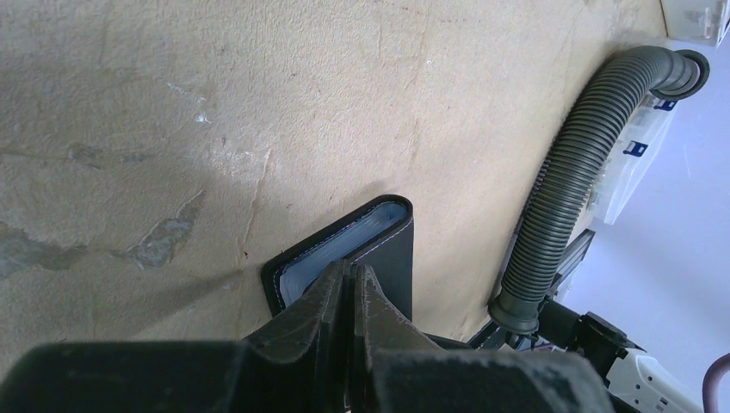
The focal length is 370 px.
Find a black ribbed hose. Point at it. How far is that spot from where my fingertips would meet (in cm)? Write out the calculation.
Where the fingertips would meet: pixel (351, 269), depth ~ 14.8 cm
Black ribbed hose: pixel (650, 68), depth ~ 35.1 cm
Forward = object depth - fingertip depth = 35.1 - 14.8 = 20.3 cm
Right of the fingertips ~ 27.5 cm
Down from the fingertips ~ -15.8 cm
Total distance = sqrt(forward**2 + right**2 + down**2) = sqrt(20.3**2 + 27.5**2 + (-15.8)**2) = 37.7 cm
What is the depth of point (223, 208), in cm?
12.5
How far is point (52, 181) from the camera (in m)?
0.088
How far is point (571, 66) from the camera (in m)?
0.307
